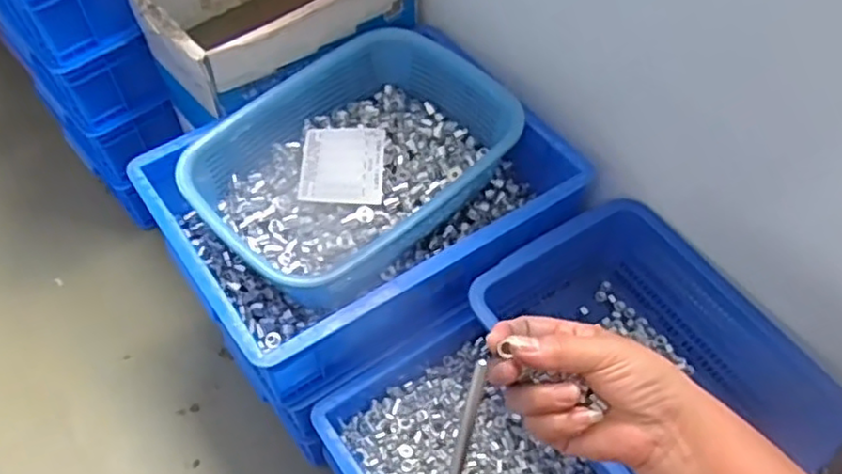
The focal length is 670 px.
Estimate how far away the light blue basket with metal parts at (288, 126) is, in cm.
73.2
